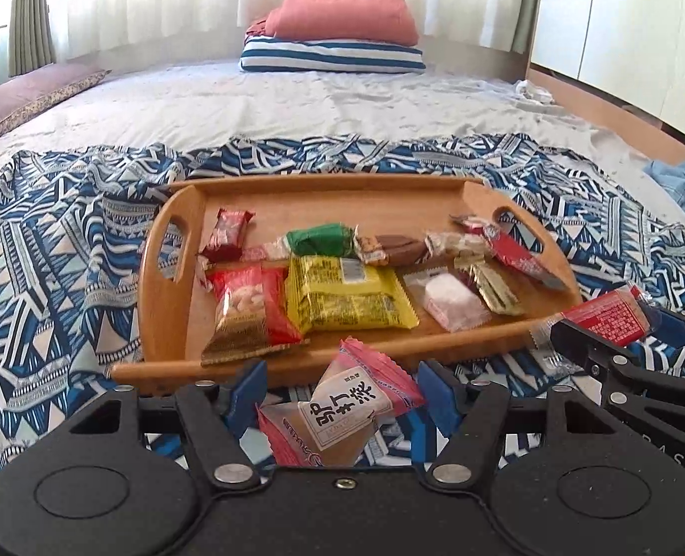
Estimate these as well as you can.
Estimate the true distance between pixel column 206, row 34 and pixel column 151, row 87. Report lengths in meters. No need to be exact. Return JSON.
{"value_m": 0.53}
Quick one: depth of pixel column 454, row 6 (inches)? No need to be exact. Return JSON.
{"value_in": 50}
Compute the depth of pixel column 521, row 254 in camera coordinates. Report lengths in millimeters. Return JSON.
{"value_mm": 318}
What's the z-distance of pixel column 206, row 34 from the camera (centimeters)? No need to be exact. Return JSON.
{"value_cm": 123}
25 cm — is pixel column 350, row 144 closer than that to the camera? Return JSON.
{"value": false}
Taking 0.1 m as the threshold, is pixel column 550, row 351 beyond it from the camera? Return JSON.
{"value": true}
